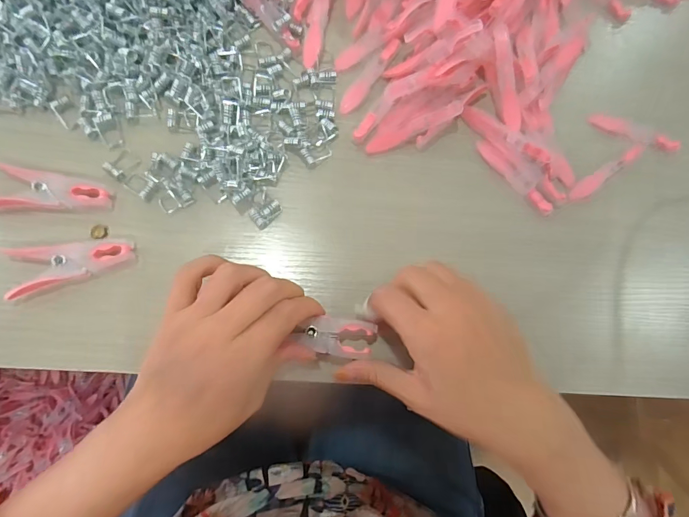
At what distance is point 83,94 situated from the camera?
1.015 ft

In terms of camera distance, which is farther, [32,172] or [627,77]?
[627,77]

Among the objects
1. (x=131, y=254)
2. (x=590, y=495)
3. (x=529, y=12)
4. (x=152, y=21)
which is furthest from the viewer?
(x=529, y=12)

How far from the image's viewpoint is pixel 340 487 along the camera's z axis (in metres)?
0.367

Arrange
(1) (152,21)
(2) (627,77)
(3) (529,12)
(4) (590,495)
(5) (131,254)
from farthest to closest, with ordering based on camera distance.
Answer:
1. (2) (627,77)
2. (3) (529,12)
3. (1) (152,21)
4. (5) (131,254)
5. (4) (590,495)

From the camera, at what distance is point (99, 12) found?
0.315m

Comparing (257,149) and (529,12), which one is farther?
(529,12)

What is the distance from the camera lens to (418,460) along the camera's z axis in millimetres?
445

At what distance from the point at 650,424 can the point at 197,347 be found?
1.190m

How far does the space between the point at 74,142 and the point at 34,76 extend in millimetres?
56

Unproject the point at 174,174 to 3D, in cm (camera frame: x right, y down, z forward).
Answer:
(-12.2, -5.9, 30.3)

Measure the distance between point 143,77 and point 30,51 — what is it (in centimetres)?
7.9

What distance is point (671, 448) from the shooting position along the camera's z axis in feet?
3.169

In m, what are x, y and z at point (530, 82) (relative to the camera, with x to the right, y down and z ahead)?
(0.146, -0.137, 0.328)

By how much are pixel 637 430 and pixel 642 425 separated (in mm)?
20

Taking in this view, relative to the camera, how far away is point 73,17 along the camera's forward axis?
0.312 m

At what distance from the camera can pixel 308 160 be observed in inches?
12.41

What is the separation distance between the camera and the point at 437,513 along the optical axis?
430 mm

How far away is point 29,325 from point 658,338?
454mm

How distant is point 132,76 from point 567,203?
34.4 cm

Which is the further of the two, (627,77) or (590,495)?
(627,77)

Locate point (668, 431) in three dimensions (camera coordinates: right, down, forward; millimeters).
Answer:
(808, 433, 976)

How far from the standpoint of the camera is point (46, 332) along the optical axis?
275 millimetres
